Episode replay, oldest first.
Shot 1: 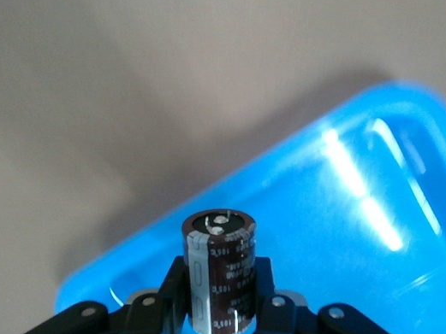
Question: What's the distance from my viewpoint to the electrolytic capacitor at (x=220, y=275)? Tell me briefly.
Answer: Depth: 123mm.

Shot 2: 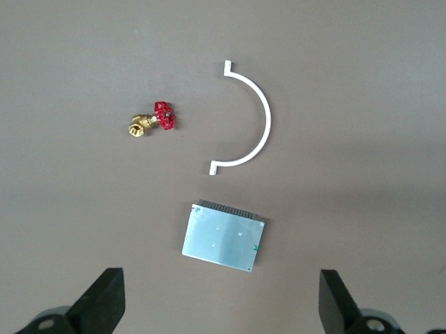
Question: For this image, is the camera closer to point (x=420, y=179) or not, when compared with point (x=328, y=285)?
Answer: no

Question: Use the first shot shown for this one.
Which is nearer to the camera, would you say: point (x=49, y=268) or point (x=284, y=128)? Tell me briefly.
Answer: Closer: point (x=284, y=128)

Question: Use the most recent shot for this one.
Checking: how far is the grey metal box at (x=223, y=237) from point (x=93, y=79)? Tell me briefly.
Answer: It comes to 365mm.

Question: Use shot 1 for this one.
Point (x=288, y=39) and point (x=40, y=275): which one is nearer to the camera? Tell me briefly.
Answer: Point (x=288, y=39) is in front.

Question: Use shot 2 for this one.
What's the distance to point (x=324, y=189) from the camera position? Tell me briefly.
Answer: Maybe 591mm.

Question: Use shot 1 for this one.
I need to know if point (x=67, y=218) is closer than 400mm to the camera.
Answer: yes

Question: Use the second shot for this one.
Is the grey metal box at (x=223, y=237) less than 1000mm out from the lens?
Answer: yes

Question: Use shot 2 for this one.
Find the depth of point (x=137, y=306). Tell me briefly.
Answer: Somewhere near 676mm.

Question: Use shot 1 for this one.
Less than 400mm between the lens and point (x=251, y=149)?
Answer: yes

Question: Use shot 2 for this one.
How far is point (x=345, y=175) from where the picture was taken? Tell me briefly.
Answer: Estimated at 582mm.

